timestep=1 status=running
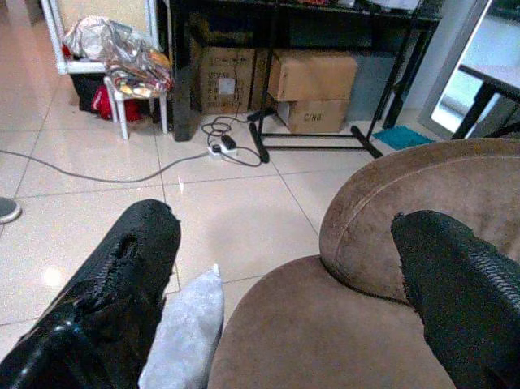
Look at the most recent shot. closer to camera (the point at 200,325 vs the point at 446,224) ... point at 446,224
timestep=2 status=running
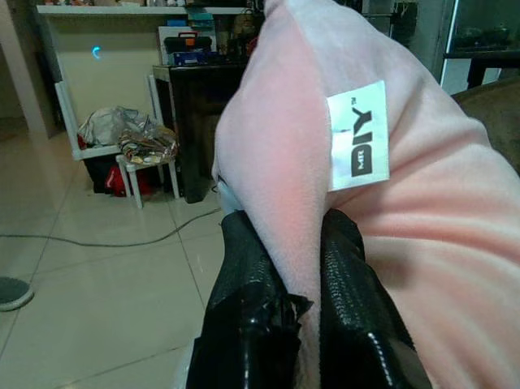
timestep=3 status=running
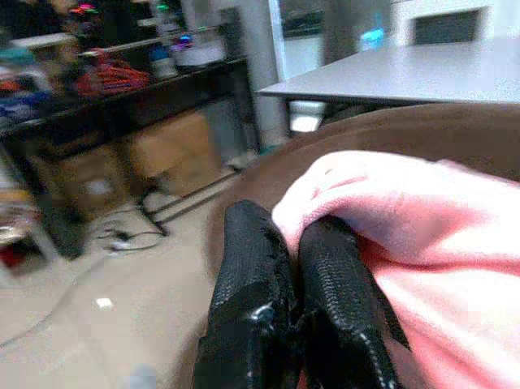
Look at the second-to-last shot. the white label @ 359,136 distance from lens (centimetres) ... 10.3
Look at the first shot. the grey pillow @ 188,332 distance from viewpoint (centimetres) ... 55.2
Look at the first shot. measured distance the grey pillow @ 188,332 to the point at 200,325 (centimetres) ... 2.5
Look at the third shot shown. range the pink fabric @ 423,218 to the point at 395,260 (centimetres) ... 1.4
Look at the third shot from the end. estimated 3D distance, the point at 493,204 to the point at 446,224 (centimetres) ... 56.5
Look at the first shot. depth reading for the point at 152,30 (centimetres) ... 174.9
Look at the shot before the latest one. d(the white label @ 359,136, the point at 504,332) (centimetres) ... 6.4
